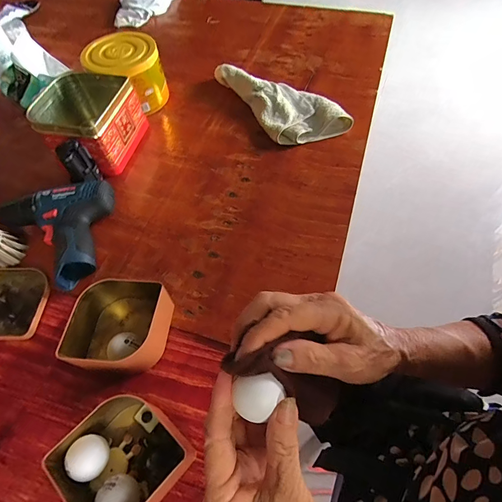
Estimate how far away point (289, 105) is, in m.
0.613
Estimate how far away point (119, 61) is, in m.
0.582
